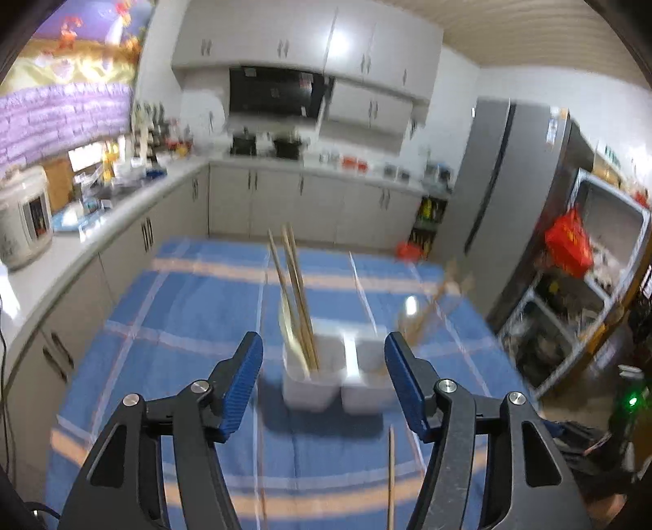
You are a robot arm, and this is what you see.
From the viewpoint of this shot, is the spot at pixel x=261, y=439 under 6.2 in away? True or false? False
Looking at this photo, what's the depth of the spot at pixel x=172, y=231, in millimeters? 1279
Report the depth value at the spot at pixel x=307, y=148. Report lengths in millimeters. 2380
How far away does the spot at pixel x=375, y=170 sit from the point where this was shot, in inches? 99.2
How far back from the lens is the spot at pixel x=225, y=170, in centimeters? 187.3
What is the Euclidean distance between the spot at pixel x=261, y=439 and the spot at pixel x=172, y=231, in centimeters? 139.1
